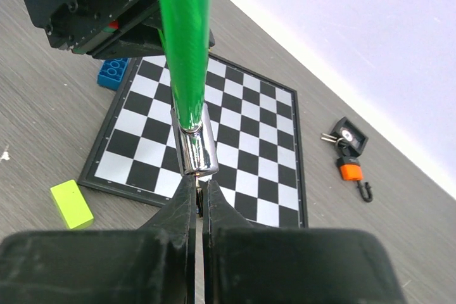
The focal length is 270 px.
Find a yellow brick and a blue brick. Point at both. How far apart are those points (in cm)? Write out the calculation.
Yellow brick: at (75, 212), depth ≈ 28.3 cm
Blue brick: at (111, 75), depth ≈ 39.1 cm
Gap across the image ≈ 17.3 cm
Depth gap = 39.1 - 28.3 = 10.8 cm
Total distance = √(gap across the image² + depth gap²) = √(17.3² + 10.8²) = 20.4 cm
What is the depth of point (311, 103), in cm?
59.1
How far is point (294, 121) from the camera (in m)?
0.505
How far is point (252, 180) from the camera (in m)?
0.399
